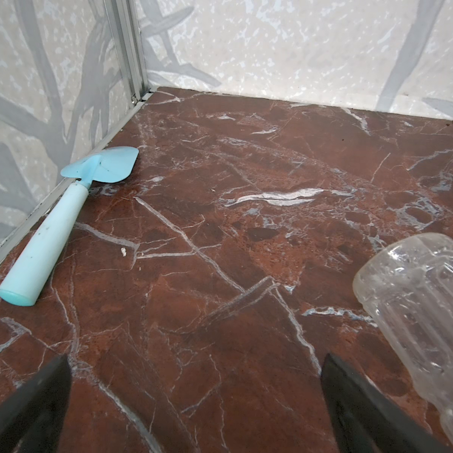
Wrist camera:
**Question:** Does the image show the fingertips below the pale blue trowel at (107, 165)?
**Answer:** yes

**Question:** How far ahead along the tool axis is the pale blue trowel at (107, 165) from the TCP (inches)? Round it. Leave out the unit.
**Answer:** 7

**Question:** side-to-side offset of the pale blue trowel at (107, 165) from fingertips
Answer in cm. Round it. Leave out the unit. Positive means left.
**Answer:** 8

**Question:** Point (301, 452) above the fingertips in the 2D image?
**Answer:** no

